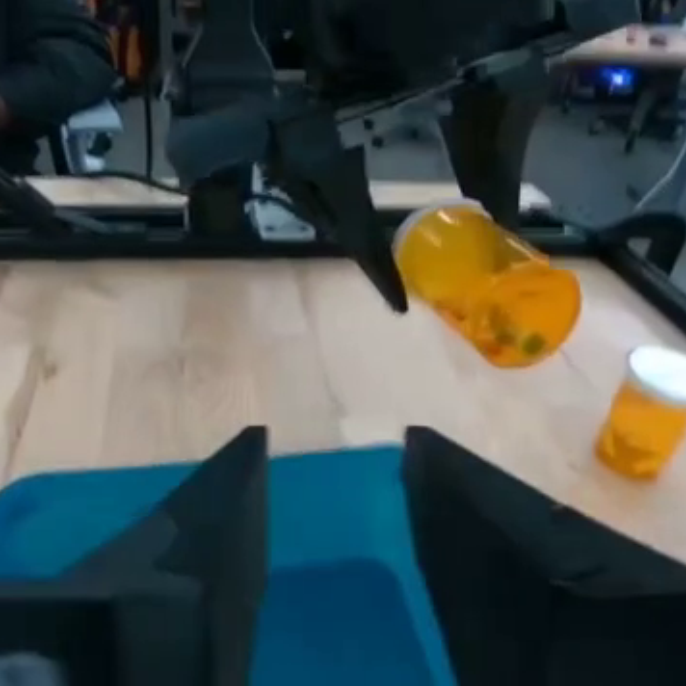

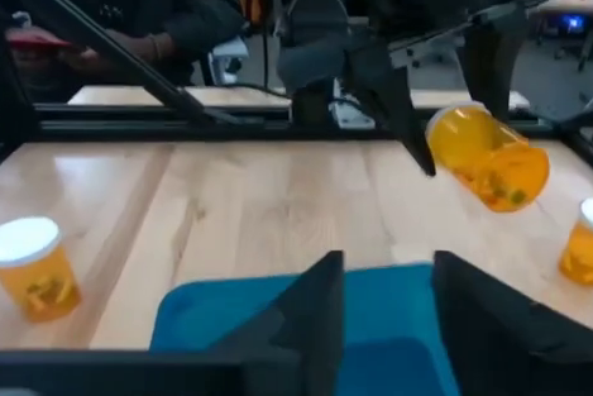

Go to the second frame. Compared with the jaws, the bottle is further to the right in the image.
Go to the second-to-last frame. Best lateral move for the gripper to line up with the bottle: right.
